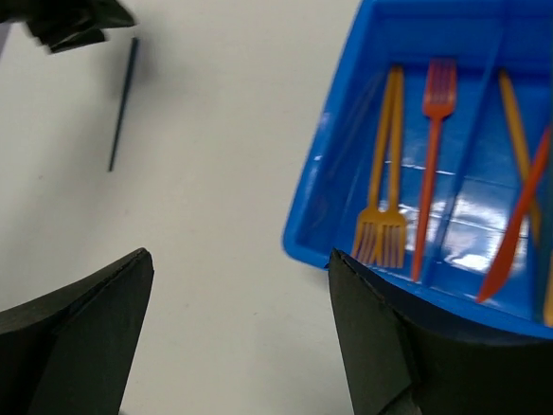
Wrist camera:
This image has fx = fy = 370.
How far would the fingers have to move in a straight line to touch the bright blue rectangular plastic tray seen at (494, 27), in centimetres? A rough figure will do. Return JSON. -> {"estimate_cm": 24}
Relative to my fingertips, how far to the side is the thin orange utensil seen at (441, 81), in centimetres? A rough figure will do. Return JSON. Count right as positive. -> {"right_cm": 15}
how far do the fingers have to go forward to get to the thin orange utensil seen at (441, 81)
In centimetres, please. A rough figure will do. Return JSON. -> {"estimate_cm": 19}
